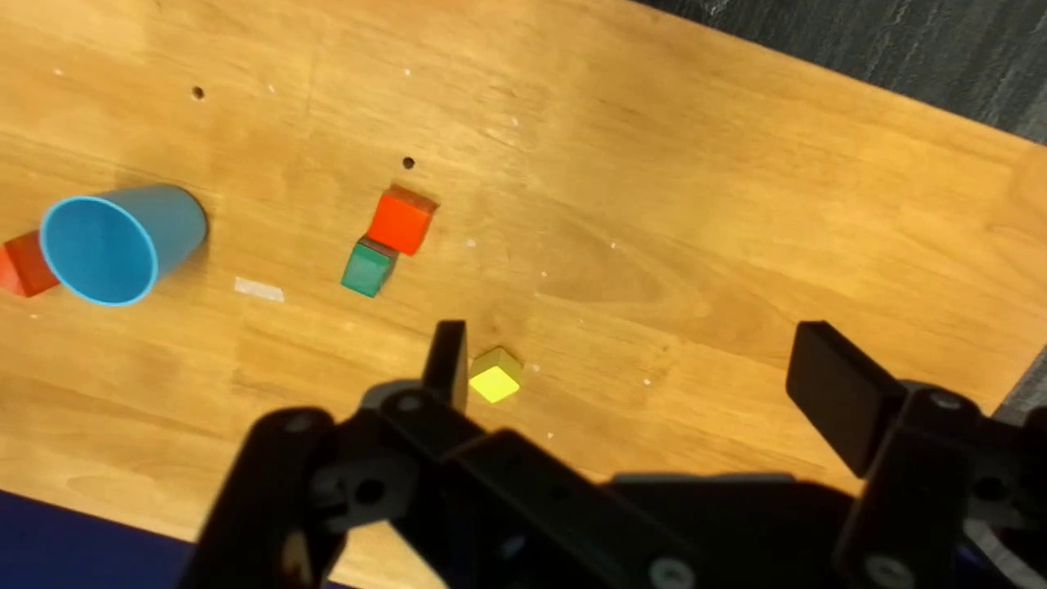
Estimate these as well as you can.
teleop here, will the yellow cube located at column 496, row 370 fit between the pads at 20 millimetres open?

No

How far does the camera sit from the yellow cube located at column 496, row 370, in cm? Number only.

48.3

